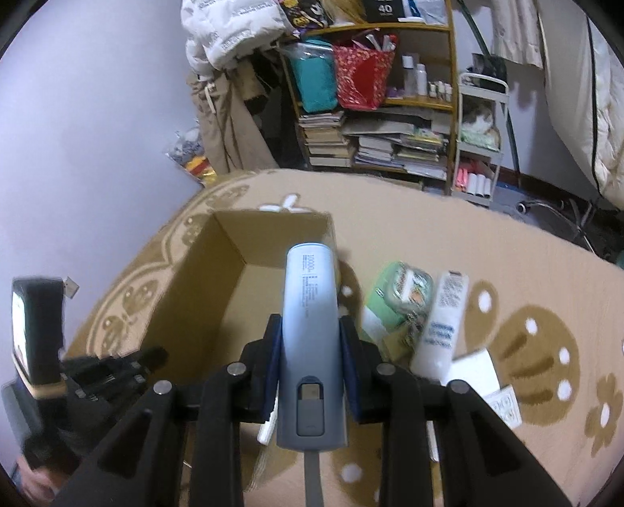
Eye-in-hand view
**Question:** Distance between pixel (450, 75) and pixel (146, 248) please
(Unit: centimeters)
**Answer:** Estimated: 121.1cm.

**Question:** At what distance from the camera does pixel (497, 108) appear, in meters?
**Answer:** It's about 0.735m away.

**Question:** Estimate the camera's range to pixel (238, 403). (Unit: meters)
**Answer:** Approximately 0.065m.

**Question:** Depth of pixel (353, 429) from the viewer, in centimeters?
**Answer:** Somewhere near 20.0cm.

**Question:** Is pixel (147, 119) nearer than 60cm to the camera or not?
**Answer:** no

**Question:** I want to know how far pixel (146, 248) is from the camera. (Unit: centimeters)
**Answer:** Somewhere near 48.8cm.

